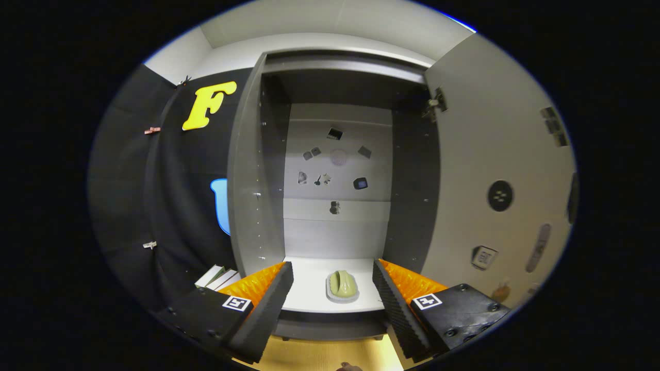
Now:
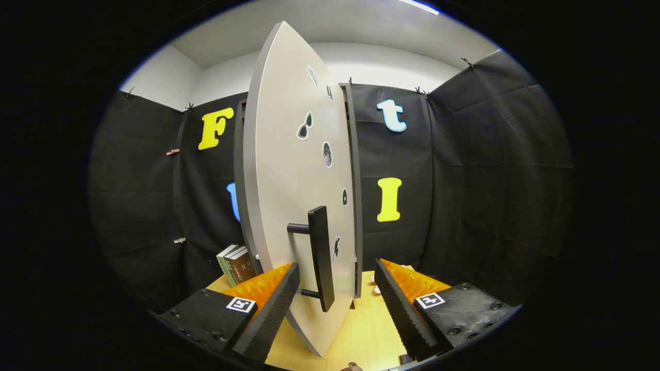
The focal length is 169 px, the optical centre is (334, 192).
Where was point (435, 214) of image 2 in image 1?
hidden
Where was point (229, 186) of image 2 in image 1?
[215, 183]
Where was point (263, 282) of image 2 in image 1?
on the gripper
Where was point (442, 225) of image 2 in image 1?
hidden
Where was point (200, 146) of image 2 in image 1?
[184, 126]
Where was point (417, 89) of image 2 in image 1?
hidden
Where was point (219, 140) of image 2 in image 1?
[211, 119]
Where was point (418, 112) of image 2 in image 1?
hidden
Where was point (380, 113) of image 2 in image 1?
hidden
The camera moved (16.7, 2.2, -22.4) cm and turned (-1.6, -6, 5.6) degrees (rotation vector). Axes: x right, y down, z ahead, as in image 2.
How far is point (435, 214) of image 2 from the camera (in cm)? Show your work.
Same point in image 1: hidden, so can't triangulate
Depth by eye ≈ 101.1 cm
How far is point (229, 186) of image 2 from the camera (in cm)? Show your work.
Same point in image 1: (215, 183)
Lens distortion: too large to triangulate
Depth by eye ≈ 81.2 cm
